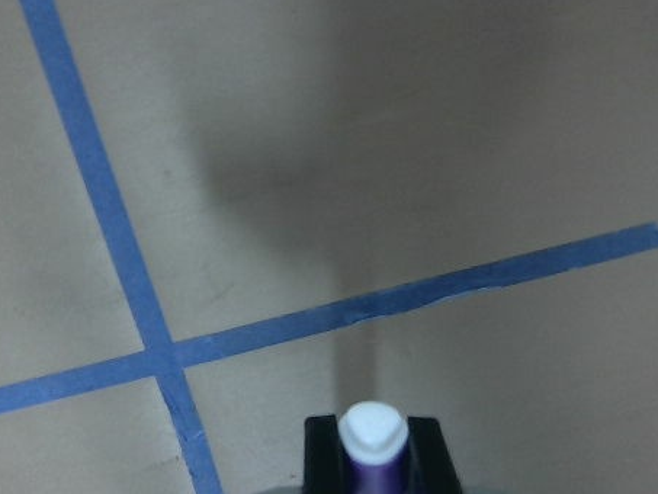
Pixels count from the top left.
point x=350, y=18 depth from viewpoint (centimeters) = 21
point x=37, y=159 depth from viewpoint (centimeters) = 22
point x=449, y=403 depth from viewpoint (centimeters) = 25
